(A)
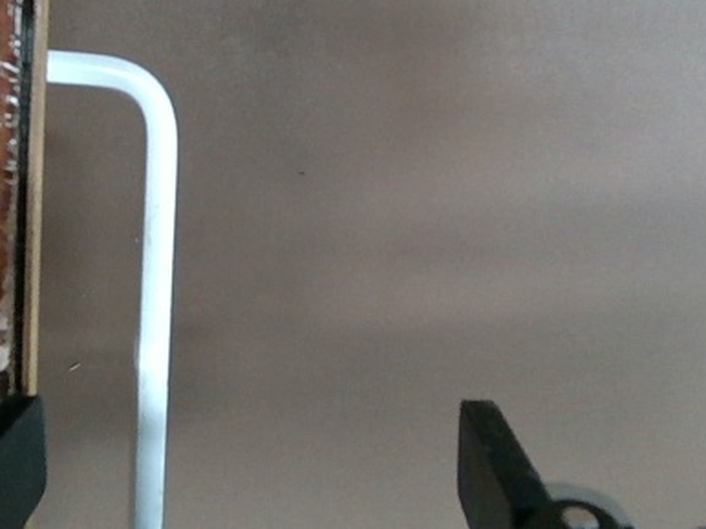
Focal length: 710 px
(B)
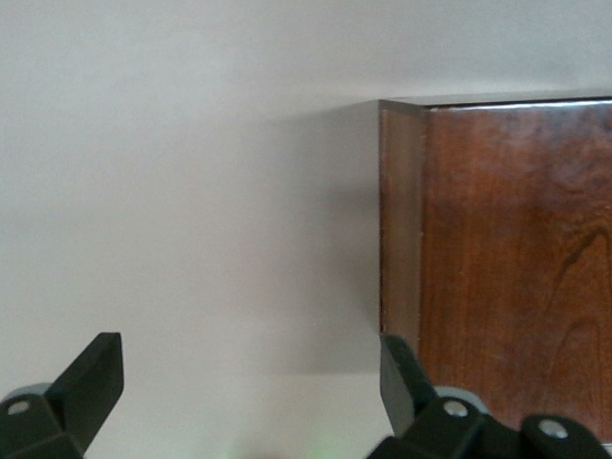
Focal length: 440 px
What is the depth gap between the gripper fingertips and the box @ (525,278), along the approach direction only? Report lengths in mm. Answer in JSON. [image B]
{"value_mm": 235}
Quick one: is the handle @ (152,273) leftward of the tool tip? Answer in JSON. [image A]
{"value": true}
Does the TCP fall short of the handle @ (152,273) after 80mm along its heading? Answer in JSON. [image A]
{"value": true}
